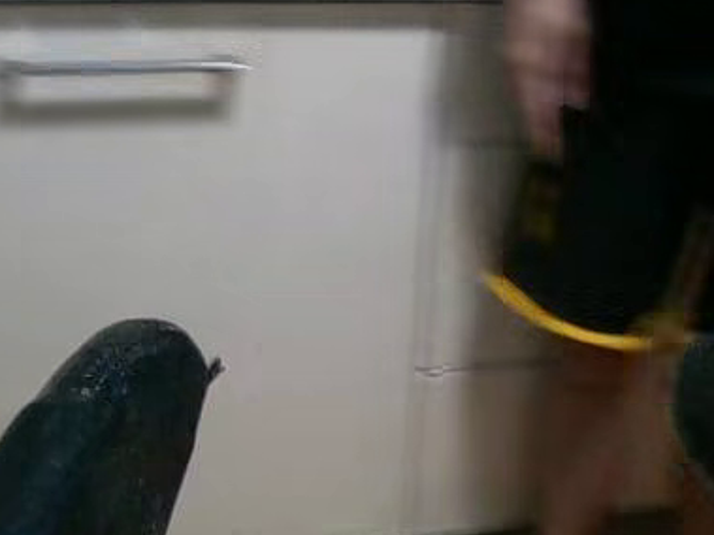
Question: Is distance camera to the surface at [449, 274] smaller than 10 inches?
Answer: no

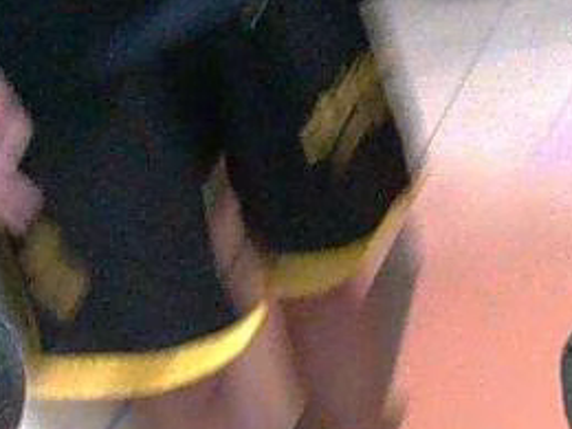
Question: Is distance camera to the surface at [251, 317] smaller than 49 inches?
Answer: yes

